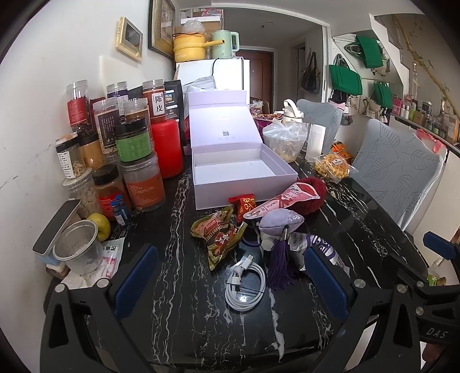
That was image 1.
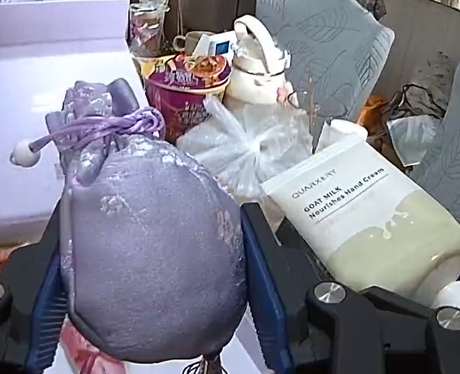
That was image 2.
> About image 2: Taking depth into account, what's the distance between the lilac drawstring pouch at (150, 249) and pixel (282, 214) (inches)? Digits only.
4.1
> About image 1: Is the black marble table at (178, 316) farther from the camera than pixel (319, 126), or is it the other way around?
pixel (319, 126)
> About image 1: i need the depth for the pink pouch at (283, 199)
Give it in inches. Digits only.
12.1
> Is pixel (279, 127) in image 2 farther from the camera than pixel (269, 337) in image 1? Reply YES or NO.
YES.
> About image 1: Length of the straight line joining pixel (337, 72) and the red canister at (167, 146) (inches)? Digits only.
81.5
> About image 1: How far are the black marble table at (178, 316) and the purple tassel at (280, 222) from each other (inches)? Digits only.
7.1
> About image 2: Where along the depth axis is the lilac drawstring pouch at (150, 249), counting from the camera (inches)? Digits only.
3.5
